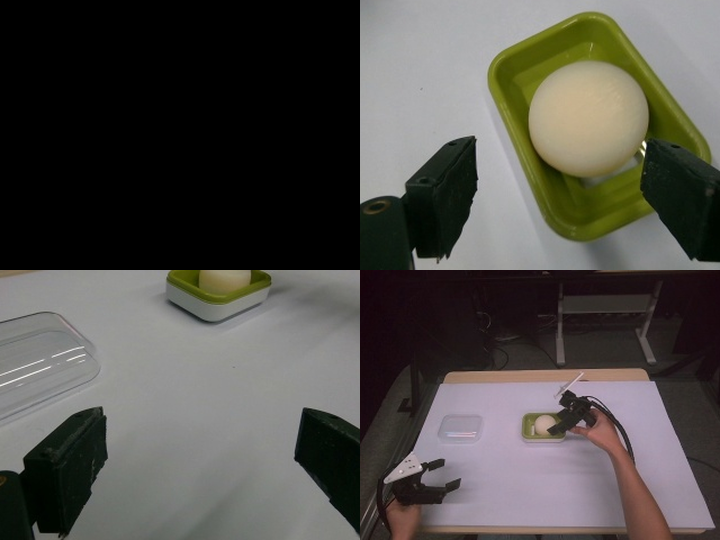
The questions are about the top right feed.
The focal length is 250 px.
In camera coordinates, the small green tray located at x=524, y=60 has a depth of 17.3 centimetres.
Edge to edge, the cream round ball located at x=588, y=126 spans 6.5 centimetres.
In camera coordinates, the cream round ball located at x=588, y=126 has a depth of 13.0 centimetres.
